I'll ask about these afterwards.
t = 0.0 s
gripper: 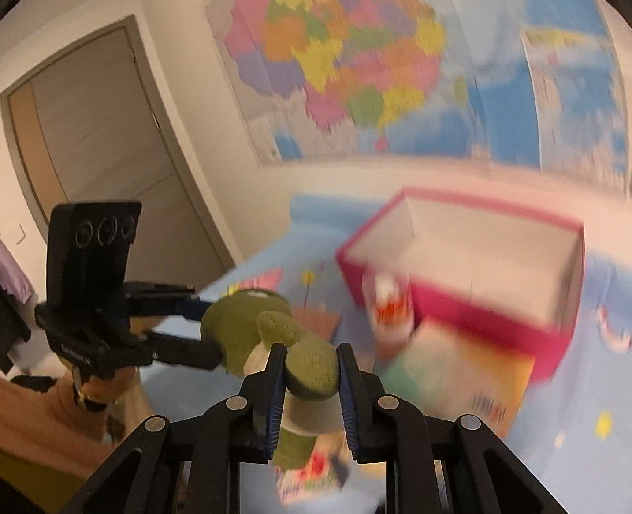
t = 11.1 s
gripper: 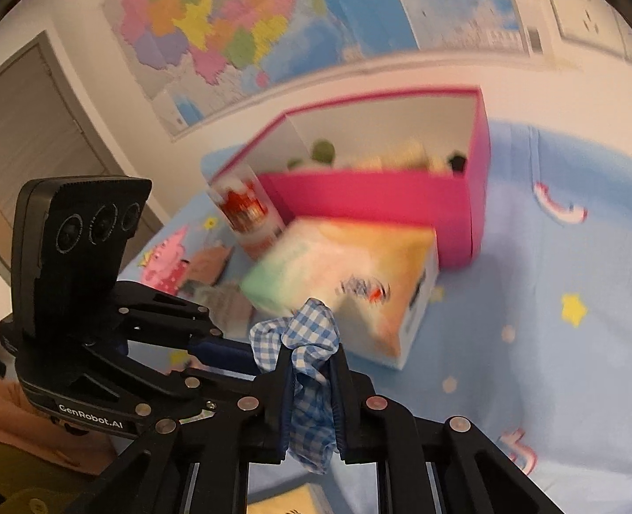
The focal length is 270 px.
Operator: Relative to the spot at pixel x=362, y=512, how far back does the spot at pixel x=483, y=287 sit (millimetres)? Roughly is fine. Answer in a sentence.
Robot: That's about 76 millimeters.
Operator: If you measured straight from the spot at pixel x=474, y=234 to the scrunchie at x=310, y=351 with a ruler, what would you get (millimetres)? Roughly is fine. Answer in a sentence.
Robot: It's about 144 millimeters.
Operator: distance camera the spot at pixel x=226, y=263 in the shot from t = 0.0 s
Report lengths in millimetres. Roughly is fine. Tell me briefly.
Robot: 1588 millimeters from the camera.
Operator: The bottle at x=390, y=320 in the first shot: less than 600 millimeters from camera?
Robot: Yes.
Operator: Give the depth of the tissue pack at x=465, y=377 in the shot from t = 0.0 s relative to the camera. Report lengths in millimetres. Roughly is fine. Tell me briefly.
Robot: About 181 millimeters.
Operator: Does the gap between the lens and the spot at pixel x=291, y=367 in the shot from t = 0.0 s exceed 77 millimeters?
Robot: Yes.
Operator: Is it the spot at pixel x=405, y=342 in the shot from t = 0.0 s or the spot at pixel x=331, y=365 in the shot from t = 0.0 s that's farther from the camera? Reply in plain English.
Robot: Probably the spot at pixel x=405, y=342 in the shot from t = 0.0 s.
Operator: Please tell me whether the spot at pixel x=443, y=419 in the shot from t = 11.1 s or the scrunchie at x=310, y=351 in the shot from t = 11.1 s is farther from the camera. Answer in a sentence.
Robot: The spot at pixel x=443, y=419 in the shot from t = 11.1 s is the farther one.
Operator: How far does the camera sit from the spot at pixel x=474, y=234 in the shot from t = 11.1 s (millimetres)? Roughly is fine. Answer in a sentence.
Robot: It's about 171 millimeters away.
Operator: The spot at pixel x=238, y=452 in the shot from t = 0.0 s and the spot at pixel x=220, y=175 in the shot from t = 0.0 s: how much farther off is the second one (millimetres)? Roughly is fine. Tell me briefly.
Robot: Just about 1115 millimeters.
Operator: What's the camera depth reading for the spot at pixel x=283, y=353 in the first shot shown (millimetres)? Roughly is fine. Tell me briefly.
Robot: Depth: 108 millimeters.
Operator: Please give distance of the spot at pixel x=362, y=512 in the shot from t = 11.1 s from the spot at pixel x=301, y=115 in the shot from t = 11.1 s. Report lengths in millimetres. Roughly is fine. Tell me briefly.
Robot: Close to 441 millimeters.
